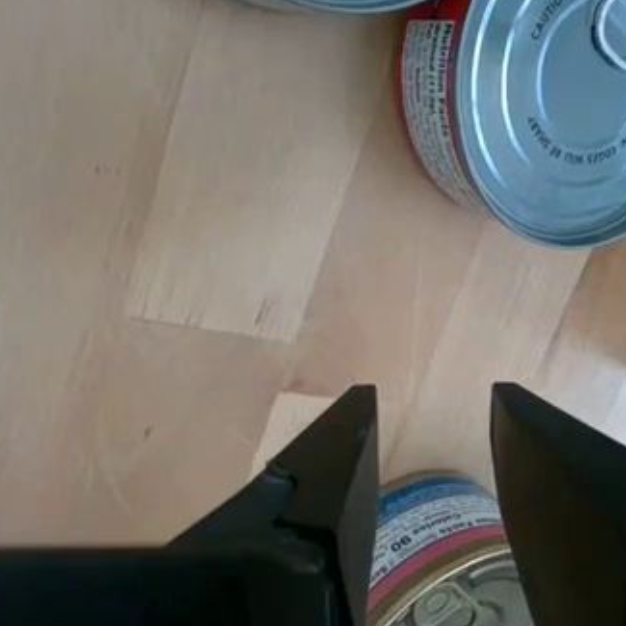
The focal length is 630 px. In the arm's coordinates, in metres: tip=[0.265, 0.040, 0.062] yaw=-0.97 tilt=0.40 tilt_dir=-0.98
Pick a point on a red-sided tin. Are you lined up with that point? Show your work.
Red-sided tin: at (578, 85)
Where the gripper would land: (308, 287)
Error right in the picture: about 0.061 m
Error up in the picture: about 0.053 m
Picture right, in the arm's axes = (cos(yaw), sin(yaw)) = (cos(-0.97), sin(-0.97)) = (0.565, -0.825)
Picture up, in the arm's axes = (-sin(yaw), cos(yaw)) = (0.825, 0.565)
Move = error right * picture right + error up * picture up = 0.061 * (0.565, -0.825) + 0.053 * (0.825, 0.565) = (0.078, -0.020) m
Goal = tip + move = (0.265, 0.040) + (0.078, -0.020) = (0.343, 0.020) m
Length of the move = sqrt(0.078^2 + (-0.020)^2) = 0.081 m
Lined up (within 0.02 m)? 0.081 >= 0.02, so no
